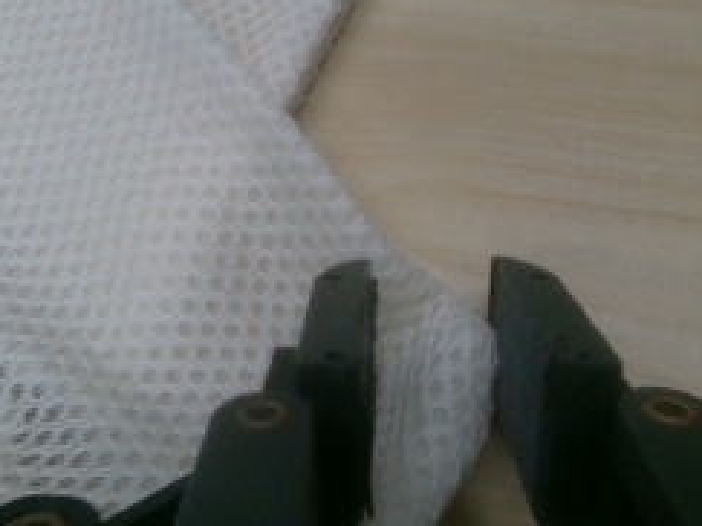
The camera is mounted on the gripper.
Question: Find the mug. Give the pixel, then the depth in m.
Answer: This photo doesn't show any mug.

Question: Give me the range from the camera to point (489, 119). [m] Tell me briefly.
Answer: The photo places point (489, 119) at a depth of 0.138 m.

